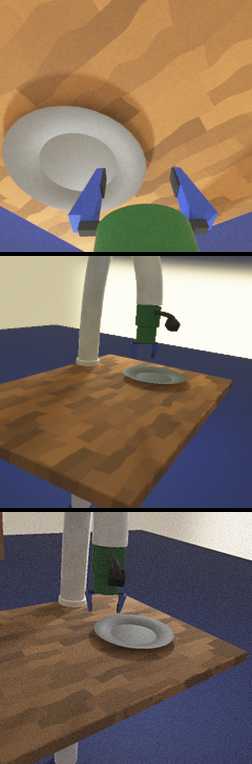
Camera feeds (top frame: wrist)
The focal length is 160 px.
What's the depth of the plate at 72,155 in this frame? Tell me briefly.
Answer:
Along the camera's viewing axis, the plate at 72,155 is 25.2 cm out.
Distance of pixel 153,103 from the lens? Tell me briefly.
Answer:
Pixel 153,103 appears at a camera distance of 21.2 cm.
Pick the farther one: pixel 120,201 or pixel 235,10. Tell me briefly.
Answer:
Of pixel 120,201 and pixel 235,10, the one sitting further away is pixel 120,201.
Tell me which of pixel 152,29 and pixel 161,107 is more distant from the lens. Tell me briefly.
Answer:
Looking at pixel 152,29 and pixel 161,107, the one further back is pixel 161,107.
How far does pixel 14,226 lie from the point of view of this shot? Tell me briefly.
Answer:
From the viewpoint of this photo, pixel 14,226 is 154.9 cm away.
